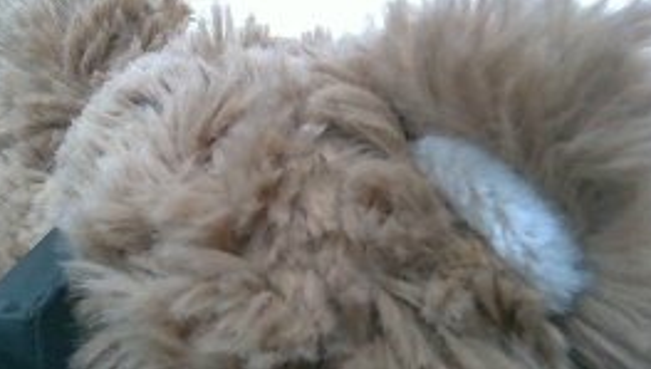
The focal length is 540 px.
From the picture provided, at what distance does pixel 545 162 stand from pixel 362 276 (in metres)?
0.026

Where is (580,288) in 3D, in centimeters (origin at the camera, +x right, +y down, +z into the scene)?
(2.9, 1.2, 6.4)

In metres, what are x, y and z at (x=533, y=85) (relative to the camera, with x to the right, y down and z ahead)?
(0.025, -0.012, 0.067)

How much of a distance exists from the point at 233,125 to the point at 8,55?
0.093m

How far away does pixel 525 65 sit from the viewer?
0.221 feet

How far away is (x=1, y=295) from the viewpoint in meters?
0.067

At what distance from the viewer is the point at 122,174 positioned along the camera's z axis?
6.9cm

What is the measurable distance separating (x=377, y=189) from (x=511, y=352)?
0.93 inches

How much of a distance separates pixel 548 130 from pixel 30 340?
6.9 cm

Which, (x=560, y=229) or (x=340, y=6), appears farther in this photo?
(x=340, y=6)

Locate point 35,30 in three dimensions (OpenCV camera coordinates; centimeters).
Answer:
(-7.0, -3.7, 12.6)

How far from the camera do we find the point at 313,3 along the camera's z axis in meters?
0.356

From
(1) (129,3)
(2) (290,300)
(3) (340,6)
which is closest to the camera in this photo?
(2) (290,300)

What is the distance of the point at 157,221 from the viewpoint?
6.6cm

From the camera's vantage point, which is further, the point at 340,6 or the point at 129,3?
the point at 340,6

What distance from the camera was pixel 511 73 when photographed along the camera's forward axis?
2.66 inches

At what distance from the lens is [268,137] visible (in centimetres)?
6.8

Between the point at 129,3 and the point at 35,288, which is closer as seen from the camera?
the point at 35,288

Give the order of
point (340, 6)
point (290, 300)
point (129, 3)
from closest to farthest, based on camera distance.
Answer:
point (290, 300), point (129, 3), point (340, 6)

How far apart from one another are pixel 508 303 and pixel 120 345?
4.7 centimetres

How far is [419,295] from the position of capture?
6.1cm

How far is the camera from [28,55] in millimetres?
126

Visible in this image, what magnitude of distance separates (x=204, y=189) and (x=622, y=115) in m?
0.050
